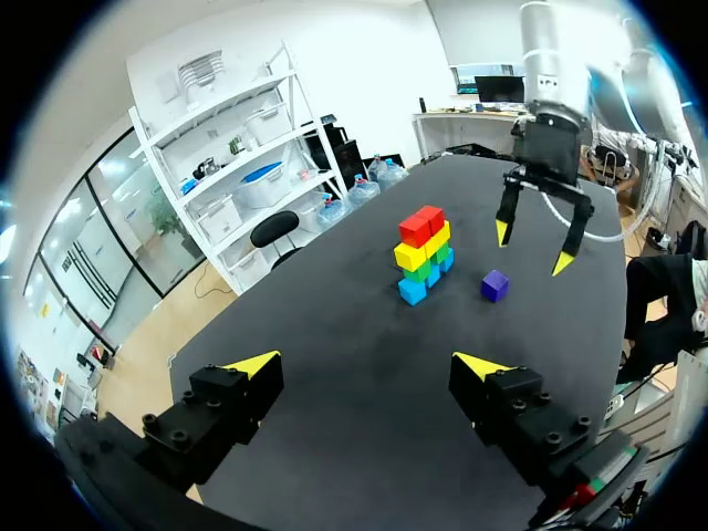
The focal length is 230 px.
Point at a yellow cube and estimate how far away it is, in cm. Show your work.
Location: (409, 257)
Opposite edges: (395, 254), (424, 261)
Apparent size = √((424 − 395)² + (261 − 254)²) = 30 px
True size ≈ 4.2 cm
Depth = focal length × true size ÷ apparent size = 230 × 4.2 ÷ 30 = 32.2 cm
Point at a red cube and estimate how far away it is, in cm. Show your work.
Location: (414, 227)
Opposite edges: (399, 231), (429, 231)
Apparent size = 429 − 399 = 30 px
True size ≈ 4.1 cm
Depth = focal length × true size ÷ apparent size = 230 × 4.1 ÷ 30 = 31.4 cm
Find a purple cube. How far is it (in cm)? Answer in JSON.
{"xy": [495, 284], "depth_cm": 29.3}
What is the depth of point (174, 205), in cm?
101.1
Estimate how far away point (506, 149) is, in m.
2.436
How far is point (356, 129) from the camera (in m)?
2.203
